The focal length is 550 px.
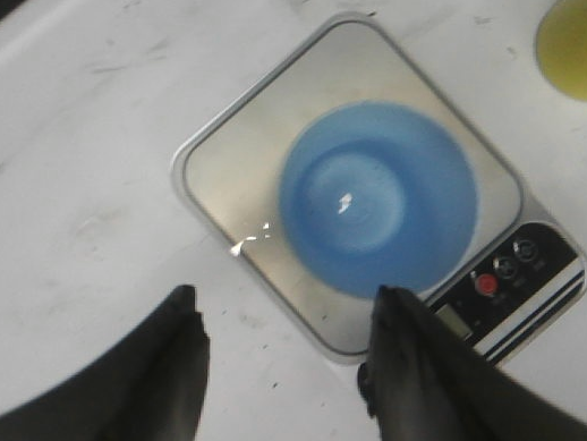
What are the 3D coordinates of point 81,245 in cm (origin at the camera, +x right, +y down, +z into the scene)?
(-12.3, 1.4, 32.3)

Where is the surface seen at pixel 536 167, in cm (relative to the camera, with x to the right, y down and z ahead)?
(13.9, -3.0, 31.7)

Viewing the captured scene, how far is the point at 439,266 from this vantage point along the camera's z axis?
286 millimetres

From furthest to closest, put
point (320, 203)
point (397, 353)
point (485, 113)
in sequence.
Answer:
point (485, 113) → point (320, 203) → point (397, 353)

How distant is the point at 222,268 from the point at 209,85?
10.6 cm

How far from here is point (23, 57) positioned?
0.325m

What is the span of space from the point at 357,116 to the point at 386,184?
38 millimetres

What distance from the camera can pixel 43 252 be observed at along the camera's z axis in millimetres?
324

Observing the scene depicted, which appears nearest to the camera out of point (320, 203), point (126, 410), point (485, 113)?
point (126, 410)

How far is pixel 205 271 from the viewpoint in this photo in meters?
0.322

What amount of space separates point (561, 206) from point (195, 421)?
269 mm

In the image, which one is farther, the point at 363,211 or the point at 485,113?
the point at 485,113

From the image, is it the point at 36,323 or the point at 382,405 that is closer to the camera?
the point at 382,405

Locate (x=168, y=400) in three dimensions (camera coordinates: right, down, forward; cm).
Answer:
(-2.1, 3.0, 9.4)

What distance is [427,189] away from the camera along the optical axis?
283 millimetres

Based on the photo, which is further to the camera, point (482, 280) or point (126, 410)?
point (482, 280)

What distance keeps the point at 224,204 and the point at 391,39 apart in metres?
0.137

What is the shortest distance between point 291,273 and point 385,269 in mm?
48

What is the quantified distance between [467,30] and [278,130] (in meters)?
0.132

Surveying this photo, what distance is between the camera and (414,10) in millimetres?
319

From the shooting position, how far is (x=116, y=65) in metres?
0.324

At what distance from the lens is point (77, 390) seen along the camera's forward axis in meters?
0.080

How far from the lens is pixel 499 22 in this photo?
319 millimetres
